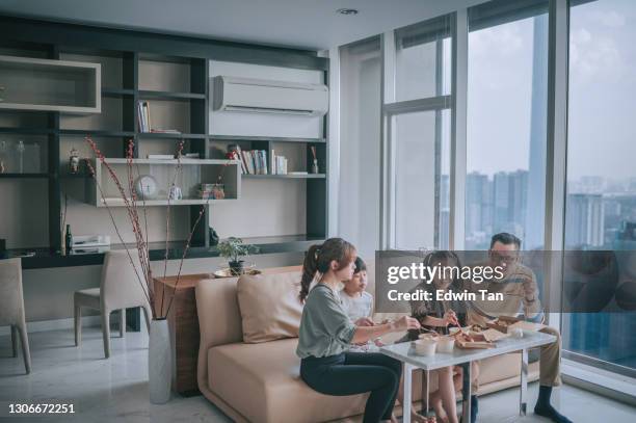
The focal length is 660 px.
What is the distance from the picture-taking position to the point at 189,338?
381 cm

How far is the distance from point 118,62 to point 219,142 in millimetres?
1095

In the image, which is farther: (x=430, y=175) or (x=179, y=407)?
(x=430, y=175)

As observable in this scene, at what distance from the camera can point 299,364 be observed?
333 cm

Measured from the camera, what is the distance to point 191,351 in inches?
151

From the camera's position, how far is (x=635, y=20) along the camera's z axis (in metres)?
3.89

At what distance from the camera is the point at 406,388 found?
2.82 metres

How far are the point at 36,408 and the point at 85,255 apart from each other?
5.16 ft

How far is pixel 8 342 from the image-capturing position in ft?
16.8

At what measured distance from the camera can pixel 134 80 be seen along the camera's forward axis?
17.6ft

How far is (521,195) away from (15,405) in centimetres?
345

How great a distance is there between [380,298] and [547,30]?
2085 mm

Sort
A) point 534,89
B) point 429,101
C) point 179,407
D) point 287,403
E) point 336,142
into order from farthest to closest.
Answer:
point 336,142 → point 429,101 → point 534,89 → point 179,407 → point 287,403

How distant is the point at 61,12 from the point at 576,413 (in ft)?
14.2

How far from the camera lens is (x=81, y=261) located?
5027 millimetres

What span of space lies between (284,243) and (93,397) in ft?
8.18

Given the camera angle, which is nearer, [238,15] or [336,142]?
[238,15]

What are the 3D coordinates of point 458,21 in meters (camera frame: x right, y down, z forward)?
(1.08, -1.46, 5.09)

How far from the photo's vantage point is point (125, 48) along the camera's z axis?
5.34m

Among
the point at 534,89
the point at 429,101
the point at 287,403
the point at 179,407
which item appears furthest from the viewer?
the point at 429,101

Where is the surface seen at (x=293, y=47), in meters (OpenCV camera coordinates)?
(-0.23, -1.52, 6.15)

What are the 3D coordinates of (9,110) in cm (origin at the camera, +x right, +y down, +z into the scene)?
(-233, -76, 503)
